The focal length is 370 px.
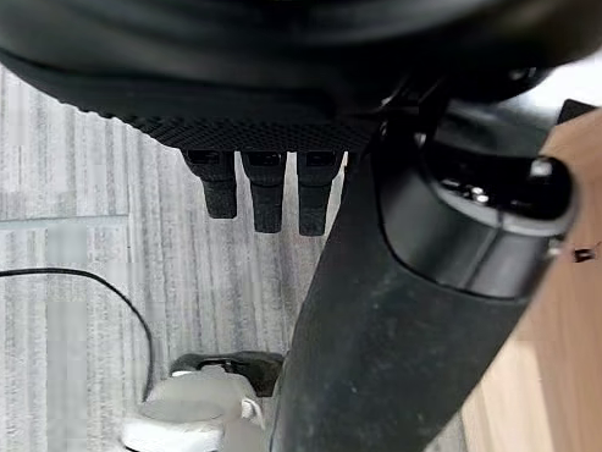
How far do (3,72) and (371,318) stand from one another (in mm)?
762

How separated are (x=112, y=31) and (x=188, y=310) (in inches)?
21.84

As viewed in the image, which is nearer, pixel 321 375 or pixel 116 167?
pixel 321 375

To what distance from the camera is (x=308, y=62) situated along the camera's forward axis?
0.054 m

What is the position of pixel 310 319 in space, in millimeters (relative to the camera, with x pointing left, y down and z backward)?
(-2, 20, -80)

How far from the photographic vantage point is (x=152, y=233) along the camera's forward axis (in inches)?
22.65

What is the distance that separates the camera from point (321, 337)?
7.6cm

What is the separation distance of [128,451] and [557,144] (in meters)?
0.544

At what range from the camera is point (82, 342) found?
53.4 centimetres

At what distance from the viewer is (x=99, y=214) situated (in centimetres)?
56.9

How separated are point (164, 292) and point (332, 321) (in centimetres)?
54.2

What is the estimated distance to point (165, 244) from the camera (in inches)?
22.66

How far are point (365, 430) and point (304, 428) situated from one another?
14mm

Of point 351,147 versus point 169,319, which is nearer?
point 351,147

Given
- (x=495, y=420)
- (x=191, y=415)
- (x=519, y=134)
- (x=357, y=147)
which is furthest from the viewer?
(x=495, y=420)

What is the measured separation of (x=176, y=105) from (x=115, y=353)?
0.571 metres

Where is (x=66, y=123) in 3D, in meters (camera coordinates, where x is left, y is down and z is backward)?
(0.374, -0.163, -0.587)

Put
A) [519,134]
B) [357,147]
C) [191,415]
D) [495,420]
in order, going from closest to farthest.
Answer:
[519,134] → [357,147] → [191,415] → [495,420]

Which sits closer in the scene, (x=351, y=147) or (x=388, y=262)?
(x=388, y=262)

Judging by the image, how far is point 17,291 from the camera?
0.533m

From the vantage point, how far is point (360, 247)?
65 mm

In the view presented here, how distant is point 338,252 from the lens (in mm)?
70

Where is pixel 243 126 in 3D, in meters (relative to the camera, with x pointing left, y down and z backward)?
(0.012, -0.022, -0.080)
